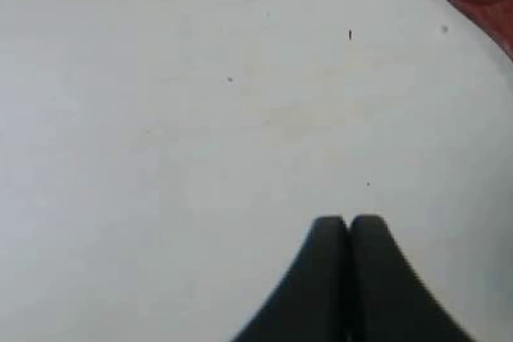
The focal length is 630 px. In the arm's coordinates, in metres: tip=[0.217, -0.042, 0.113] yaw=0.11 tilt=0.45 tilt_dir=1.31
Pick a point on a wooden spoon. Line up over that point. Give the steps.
Wooden spoon: at (500, 13)
Going straight down, the gripper lands at: (291, 199)
Gap right in the picture ≈ 0.080 m
Gap up in the picture ≈ 0.072 m
Picture right, in the arm's axes = (cos(yaw), sin(yaw)) = (cos(0.11), sin(0.11)) = (0.994, 0.110)
Picture up, in the arm's axes = (-sin(yaw), cos(yaw)) = (-0.110, 0.994)
Move = gap right × picture right + gap up × picture up = 0.080 × (0.994, 0.110) + 0.072 × (-0.110, 0.994) = (0.072, 0.080) m
New position = tip + move = (0.217, -0.042) + (0.072, 0.080) = (0.289, 0.038) m
Distance to move = √(0.072² + 0.080²) = 0.108 m
Lined up before the move (within 0.02 m)? 0.108 ≥ 0.02, so no
